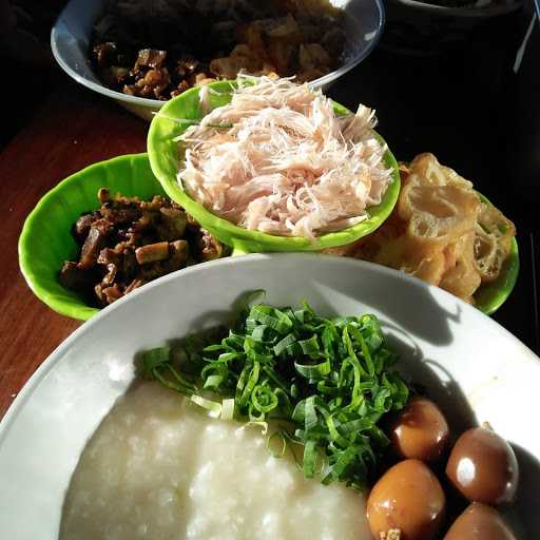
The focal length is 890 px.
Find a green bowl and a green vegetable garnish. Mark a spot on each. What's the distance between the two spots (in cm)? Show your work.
Green bowl: at (223, 227), depth ≈ 34.8 cm
Green vegetable garnish: at (297, 383), depth ≈ 35.5 cm
Offset in the image plane ≈ 6.9 cm
Depth offset = 35.5 - 34.8 = 0.7 cm
Distance = sqrt(offset in the image plane^2 + depth offset^2) = sqrt(6.9^2 + 0.7^2) = 6.9 cm
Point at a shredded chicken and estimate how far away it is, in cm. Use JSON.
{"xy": [284, 161], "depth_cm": 36.3}
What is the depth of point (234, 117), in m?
0.380
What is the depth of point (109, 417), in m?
0.344
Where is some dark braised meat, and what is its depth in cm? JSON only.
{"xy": [133, 247], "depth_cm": 38.5}
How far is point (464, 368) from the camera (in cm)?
35.5
